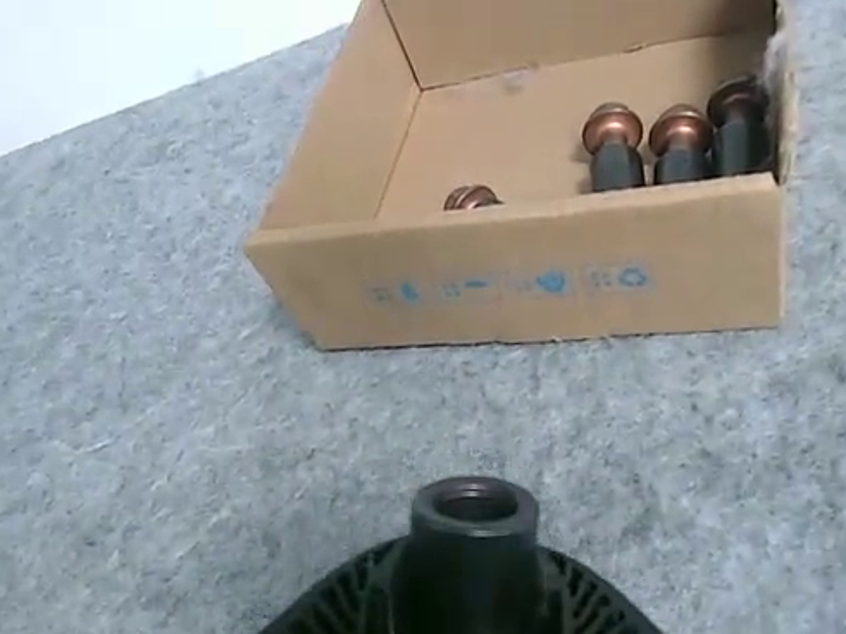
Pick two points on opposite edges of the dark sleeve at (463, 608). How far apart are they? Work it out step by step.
Real size ≈ 2.4 cm
Edges: (388, 613), (548, 604)
Size in the image = sqrt((548 - 388)^2 + (613 - 604)^2) = 160 px
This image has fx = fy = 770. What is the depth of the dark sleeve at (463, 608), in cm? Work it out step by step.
Depth = focal length * real size / size in the image = 770 * 2.4 / 160 = 11.6 cm
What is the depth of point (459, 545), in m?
0.110
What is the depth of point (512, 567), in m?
0.112
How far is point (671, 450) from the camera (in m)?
0.207
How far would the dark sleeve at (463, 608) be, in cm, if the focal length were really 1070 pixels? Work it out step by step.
Depth = focal length * real size / size in the image = 1070 * 2.4 / 160 = 16.1 cm
